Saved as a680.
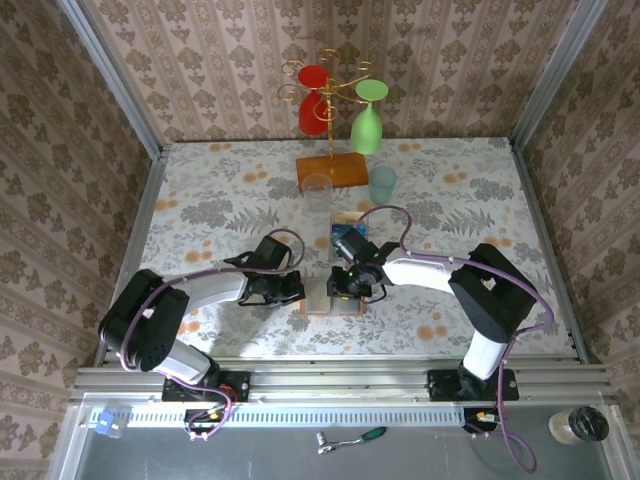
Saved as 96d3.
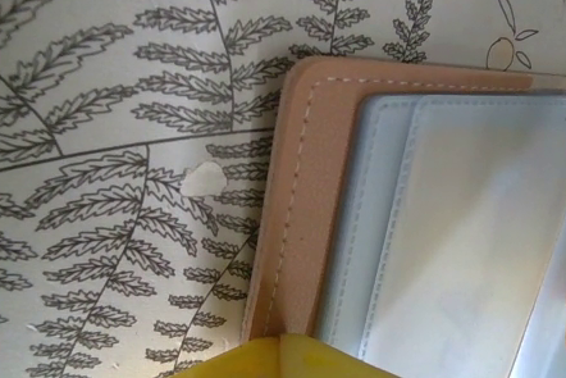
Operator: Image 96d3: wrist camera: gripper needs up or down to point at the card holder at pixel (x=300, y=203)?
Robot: up
